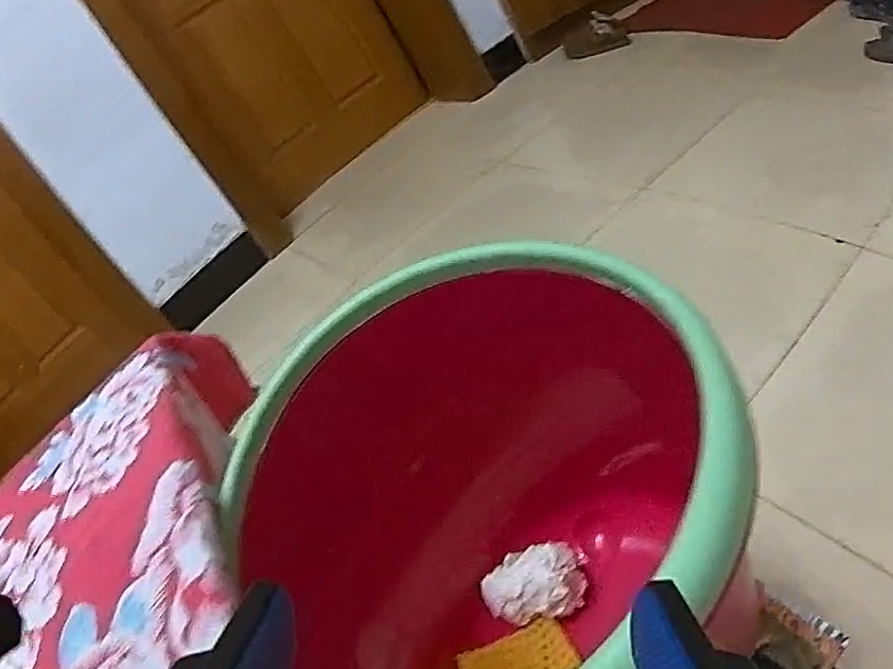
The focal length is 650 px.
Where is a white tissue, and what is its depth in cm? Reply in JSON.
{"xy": [537, 581], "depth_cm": 42.7}
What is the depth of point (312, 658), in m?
0.30
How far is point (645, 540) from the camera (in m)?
0.44
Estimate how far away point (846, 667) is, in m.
0.56
